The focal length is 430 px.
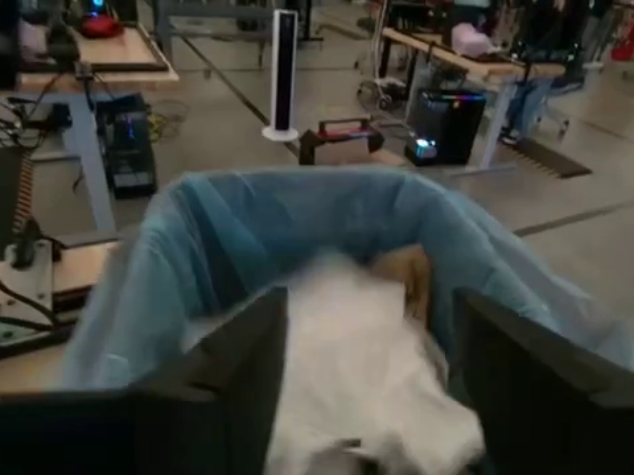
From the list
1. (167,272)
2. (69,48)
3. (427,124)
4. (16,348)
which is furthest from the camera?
(427,124)

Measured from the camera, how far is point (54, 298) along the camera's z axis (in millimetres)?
538

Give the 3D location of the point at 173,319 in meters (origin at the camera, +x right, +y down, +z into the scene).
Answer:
(-0.074, 0.043, 0.225)

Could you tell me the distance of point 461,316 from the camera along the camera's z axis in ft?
0.325

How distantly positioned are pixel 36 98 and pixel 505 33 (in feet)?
9.800

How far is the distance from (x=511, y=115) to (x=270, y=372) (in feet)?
12.679

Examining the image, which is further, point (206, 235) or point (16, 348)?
point (16, 348)

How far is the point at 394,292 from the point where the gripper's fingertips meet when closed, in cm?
19.3

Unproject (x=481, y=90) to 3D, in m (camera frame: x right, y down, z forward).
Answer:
(1.266, -1.131, 3.198)

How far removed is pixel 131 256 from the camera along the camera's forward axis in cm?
21.8

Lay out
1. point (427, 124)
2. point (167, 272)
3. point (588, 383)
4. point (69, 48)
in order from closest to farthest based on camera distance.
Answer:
point (588, 383), point (167, 272), point (69, 48), point (427, 124)

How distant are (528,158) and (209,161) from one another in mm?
2510

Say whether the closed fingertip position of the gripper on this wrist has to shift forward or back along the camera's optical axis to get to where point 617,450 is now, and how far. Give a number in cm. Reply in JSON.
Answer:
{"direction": "back", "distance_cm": 5.7}

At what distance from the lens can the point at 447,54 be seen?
280.6 cm

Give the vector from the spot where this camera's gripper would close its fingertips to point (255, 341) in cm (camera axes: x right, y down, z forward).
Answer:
(-2.7, 0.0, -3.5)

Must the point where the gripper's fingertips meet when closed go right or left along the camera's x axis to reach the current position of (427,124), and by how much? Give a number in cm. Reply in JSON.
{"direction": "right", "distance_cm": 82.3}

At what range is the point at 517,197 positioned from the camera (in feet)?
9.376

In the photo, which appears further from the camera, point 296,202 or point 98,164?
point 98,164

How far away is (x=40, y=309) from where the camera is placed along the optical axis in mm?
497

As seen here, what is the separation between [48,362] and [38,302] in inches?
3.19

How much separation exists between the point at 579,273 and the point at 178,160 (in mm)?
2553

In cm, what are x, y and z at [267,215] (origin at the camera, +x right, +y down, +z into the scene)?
(-3.4, -1.5, 30.4)

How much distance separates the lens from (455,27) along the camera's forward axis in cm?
290.9

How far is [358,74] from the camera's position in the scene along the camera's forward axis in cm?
492.6

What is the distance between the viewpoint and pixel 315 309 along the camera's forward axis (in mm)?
285

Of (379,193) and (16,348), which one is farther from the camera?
(16,348)

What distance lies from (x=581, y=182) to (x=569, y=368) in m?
3.669
